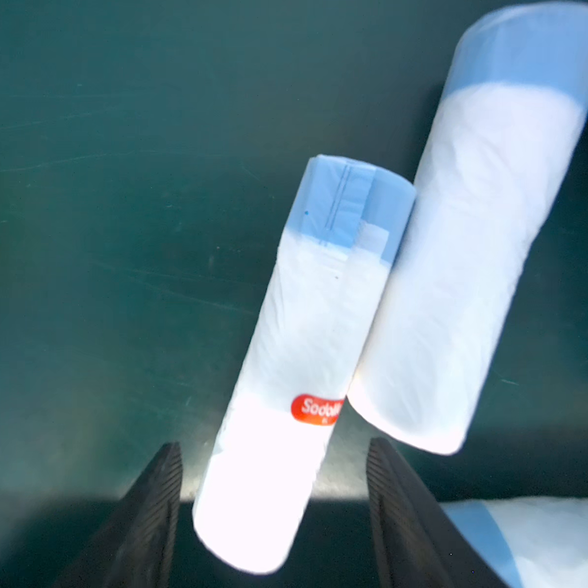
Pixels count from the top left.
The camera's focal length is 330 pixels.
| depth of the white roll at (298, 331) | 11.8 cm |
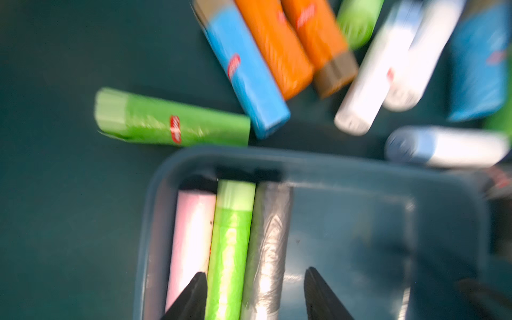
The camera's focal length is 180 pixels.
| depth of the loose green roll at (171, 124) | 17.5 cm |
